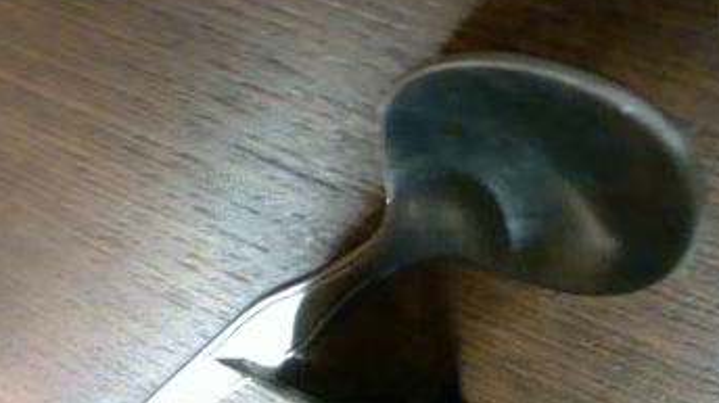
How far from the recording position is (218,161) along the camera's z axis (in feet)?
0.301

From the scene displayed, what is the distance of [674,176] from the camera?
0.199ft

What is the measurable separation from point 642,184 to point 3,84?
0.303 feet

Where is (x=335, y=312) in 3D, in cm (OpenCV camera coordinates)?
(-0.3, 1.5, 9.6)

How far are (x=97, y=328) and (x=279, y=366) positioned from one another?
0.153 feet

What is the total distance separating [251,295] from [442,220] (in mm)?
41

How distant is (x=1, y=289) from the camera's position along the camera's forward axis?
0.477 feet

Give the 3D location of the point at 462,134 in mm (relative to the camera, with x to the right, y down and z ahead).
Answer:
(10, -7, 67)

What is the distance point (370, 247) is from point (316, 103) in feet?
0.064

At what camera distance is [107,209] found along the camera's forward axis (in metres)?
0.110

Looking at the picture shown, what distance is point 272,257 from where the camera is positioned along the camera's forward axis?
0.321ft

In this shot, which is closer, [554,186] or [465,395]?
[554,186]

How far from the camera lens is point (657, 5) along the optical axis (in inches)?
2.16

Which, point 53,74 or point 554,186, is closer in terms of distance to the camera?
point 554,186

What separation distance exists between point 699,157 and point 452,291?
34 millimetres

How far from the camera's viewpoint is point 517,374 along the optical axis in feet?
0.288

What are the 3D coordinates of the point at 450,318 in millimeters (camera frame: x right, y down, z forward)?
(12, 15, 87)

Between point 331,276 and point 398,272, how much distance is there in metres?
0.011

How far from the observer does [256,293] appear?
10.5 cm

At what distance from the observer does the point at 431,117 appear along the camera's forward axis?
68mm

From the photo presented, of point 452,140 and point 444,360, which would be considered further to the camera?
point 444,360
